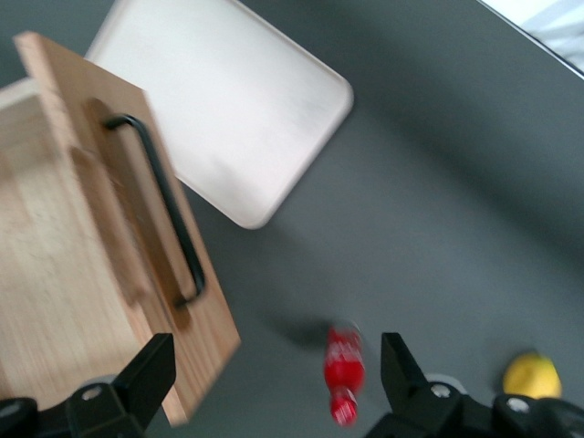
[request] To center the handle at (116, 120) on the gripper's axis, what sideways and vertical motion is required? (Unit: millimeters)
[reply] Aligning the claw with the handle at (116, 120) in gripper coordinates takes 130 millimeters to the left and 114 millimeters up.
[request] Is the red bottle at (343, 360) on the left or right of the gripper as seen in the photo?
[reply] Confirmed: right.
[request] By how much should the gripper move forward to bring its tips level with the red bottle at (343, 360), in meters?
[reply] Close to 0.27 meters.
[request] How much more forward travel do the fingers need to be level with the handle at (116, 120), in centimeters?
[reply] Close to 13 centimeters.
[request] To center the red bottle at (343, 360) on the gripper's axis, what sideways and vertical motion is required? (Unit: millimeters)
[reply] The alignment correction needed for the red bottle at (343, 360) in the tool frame is 68 millimeters to the right and 162 millimeters down.
